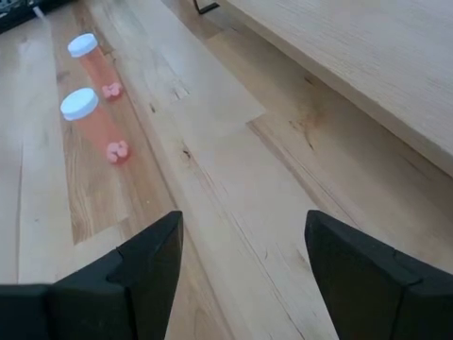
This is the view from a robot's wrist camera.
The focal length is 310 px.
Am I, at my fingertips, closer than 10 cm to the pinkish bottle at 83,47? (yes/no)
No.

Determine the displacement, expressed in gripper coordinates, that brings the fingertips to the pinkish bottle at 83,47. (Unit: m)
It's 0.135 m left, 0.063 m up and 0.204 m forward in the gripper's frame.

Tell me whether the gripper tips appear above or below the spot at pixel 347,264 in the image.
In the image, the gripper tips are above the spot at pixel 347,264.

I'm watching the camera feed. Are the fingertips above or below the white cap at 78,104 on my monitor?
In the camera image, the fingertips are below the white cap at 78,104.

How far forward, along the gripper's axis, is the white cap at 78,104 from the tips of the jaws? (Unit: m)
0.123 m along the approach axis.

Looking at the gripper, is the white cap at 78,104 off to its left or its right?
Left!

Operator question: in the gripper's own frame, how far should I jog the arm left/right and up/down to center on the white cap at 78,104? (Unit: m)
The alignment correction needed for the white cap at 78,104 in gripper coordinates is 0.110 m left and 0.023 m up.

